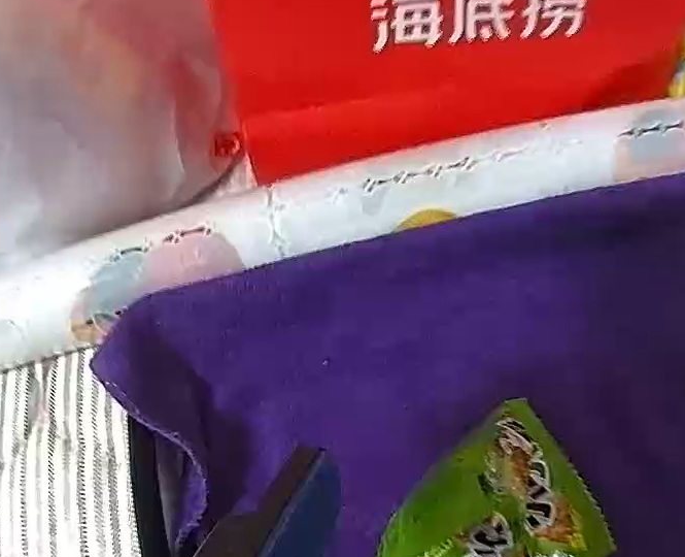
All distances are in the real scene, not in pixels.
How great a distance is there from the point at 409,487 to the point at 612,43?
0.218 meters

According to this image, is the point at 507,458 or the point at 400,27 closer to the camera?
the point at 507,458

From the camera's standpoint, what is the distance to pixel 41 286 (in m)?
0.255

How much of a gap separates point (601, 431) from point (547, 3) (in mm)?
183

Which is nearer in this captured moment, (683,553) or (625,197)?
(683,553)

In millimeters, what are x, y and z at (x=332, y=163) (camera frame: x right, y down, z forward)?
(-6, -55, 308)

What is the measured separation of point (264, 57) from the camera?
26.3 centimetres

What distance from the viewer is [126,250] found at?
255mm

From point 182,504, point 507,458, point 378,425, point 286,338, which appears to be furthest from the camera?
point 286,338

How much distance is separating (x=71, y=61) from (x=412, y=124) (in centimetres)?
16.1

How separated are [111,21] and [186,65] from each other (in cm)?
6.4

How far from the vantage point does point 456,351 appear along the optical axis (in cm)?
25.3

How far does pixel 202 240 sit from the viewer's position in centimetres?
25.3

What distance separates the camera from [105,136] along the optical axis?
263 millimetres

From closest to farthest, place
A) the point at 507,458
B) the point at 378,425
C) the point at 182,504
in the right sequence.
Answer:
1. the point at 507,458
2. the point at 182,504
3. the point at 378,425

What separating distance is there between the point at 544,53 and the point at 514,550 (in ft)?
0.704

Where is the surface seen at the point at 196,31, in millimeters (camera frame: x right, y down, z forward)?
(-89, -135, 334)

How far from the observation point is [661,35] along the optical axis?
264 millimetres

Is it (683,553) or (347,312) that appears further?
(347,312)

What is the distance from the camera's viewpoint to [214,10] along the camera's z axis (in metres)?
0.241

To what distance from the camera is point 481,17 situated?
0.255 m

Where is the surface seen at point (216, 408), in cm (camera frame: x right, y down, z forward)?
(-5.3, 5.1, 25.1)

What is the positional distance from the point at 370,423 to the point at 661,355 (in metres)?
0.123
